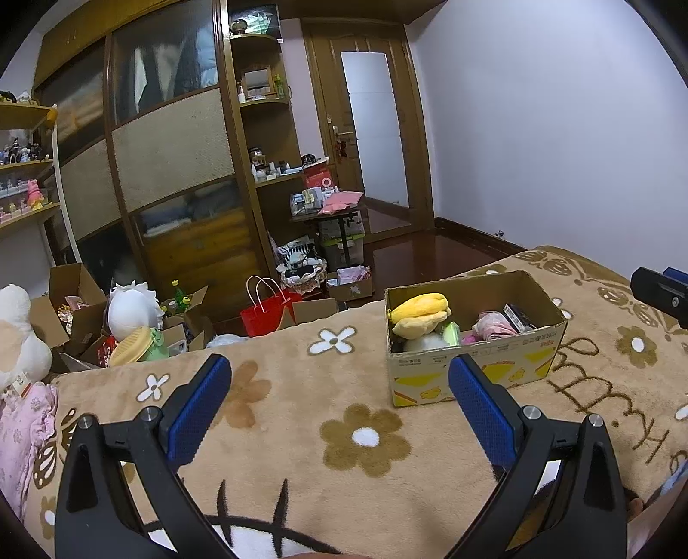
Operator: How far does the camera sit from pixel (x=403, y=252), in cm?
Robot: approximately 198.6 cm
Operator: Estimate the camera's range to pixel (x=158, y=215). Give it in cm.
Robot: approximately 117.5 cm
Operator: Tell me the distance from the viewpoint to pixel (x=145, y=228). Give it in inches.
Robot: approximately 45.4 in
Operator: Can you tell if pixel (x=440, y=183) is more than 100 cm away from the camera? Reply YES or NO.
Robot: YES
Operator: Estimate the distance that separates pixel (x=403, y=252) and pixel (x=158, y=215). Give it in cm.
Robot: approximately 169.5 cm
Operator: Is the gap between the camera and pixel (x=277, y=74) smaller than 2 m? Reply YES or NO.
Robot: YES
